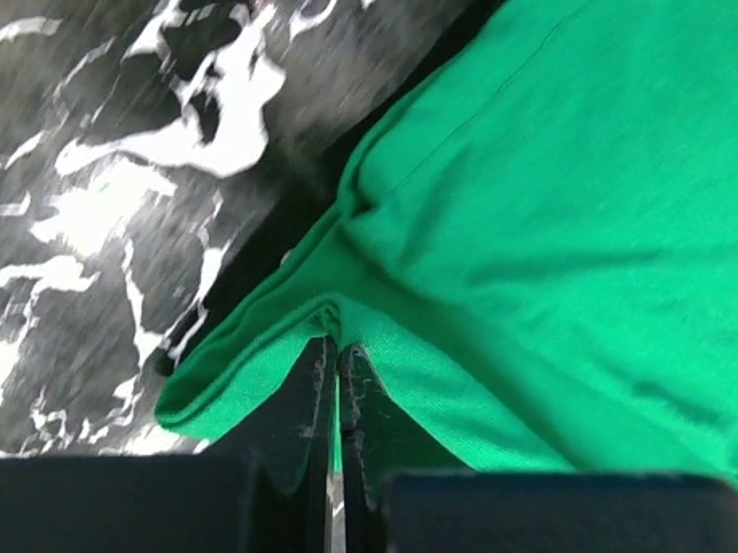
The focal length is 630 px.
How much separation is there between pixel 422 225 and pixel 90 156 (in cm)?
9.1

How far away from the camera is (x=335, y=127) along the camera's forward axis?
0.161 m

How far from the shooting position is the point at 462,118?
170mm

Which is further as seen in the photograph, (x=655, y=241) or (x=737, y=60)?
(x=655, y=241)

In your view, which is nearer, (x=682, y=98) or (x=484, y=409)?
(x=682, y=98)

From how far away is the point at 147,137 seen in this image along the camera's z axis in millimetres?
148

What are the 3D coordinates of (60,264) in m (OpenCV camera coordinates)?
(-0.081, -0.003, 0.161)

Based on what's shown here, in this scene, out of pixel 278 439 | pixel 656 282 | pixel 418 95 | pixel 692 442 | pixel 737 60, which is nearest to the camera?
pixel 278 439

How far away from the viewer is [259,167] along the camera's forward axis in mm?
162

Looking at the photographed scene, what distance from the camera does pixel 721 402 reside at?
0.298 metres

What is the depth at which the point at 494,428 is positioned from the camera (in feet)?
0.735

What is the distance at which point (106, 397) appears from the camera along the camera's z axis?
19.3 cm

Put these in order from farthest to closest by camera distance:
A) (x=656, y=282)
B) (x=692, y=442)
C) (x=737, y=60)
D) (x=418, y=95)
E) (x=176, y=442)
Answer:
(x=692, y=442) → (x=656, y=282) → (x=176, y=442) → (x=737, y=60) → (x=418, y=95)

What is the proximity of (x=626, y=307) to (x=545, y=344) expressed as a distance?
34 millimetres

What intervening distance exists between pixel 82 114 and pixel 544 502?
0.458ft

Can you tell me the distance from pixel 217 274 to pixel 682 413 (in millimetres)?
229

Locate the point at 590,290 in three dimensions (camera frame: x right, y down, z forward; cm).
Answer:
(7.9, 0.5, 22.7)

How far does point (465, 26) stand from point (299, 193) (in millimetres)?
60

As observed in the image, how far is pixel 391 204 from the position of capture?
0.176 m

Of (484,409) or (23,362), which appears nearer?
(23,362)

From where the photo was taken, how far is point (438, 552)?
3.2 centimetres

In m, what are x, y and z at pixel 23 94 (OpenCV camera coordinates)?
(-0.076, -0.040, 0.134)

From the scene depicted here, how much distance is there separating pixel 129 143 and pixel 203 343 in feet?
0.216
